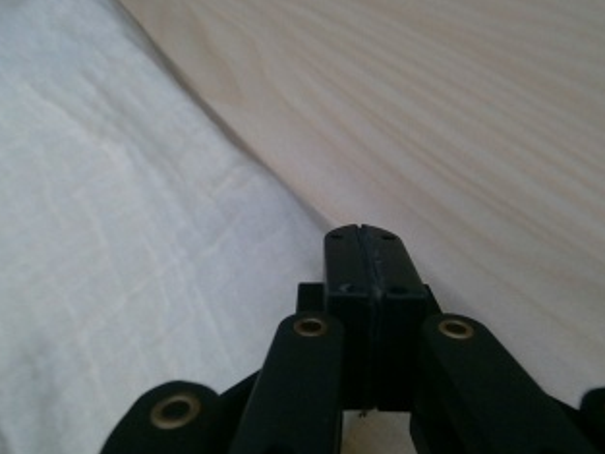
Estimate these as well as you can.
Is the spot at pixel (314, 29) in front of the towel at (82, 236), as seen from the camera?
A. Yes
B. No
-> B
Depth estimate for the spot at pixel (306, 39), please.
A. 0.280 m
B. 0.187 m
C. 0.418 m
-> B
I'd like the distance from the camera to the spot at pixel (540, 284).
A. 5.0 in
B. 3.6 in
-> A
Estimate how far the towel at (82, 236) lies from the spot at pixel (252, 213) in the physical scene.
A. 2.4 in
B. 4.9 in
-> A
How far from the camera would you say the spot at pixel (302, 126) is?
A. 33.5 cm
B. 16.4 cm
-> B
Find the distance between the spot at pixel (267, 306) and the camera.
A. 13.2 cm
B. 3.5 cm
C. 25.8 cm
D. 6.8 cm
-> A
